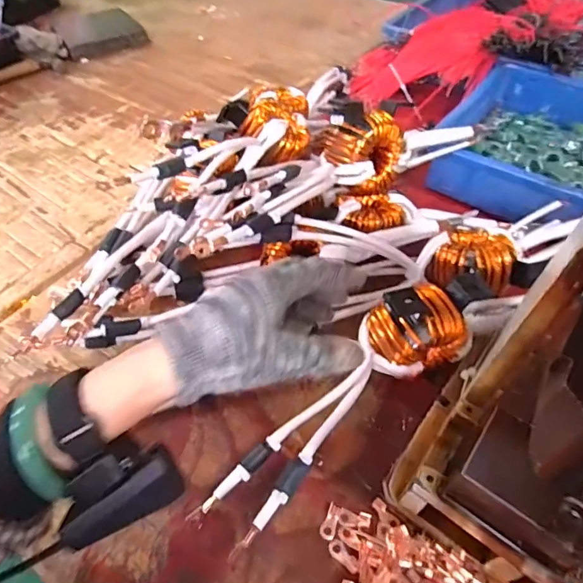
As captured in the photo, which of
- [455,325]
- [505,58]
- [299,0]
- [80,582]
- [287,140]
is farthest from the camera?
[299,0]

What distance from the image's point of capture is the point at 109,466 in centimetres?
23.2

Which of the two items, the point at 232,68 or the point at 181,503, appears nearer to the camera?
the point at 181,503

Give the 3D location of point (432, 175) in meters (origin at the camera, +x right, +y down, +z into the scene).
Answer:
(0.188, -0.158, 0.631)

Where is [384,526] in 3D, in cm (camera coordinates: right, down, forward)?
(7.0, 18.0, 35.2)

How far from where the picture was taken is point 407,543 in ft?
1.13

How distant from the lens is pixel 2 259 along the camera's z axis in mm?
503

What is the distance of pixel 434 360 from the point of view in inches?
17.25

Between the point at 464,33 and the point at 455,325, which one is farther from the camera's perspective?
the point at 464,33

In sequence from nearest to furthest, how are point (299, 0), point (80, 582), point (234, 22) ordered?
point (80, 582), point (234, 22), point (299, 0)

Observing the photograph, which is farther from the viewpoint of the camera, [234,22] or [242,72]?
[234,22]

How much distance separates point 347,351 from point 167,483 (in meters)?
0.13

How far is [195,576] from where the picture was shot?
0.32 metres

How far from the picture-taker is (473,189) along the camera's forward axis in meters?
0.61

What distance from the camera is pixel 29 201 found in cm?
57.2

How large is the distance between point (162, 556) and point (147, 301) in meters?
0.21

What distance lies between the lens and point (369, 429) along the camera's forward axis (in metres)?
0.41

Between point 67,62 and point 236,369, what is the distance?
872mm

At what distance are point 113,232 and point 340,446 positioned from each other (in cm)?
31.9

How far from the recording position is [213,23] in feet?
3.24

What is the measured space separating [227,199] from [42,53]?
640 millimetres

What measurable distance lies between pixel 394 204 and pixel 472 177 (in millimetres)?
155

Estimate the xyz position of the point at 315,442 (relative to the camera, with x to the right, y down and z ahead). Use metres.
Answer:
(0.017, 0.121, 0.364)
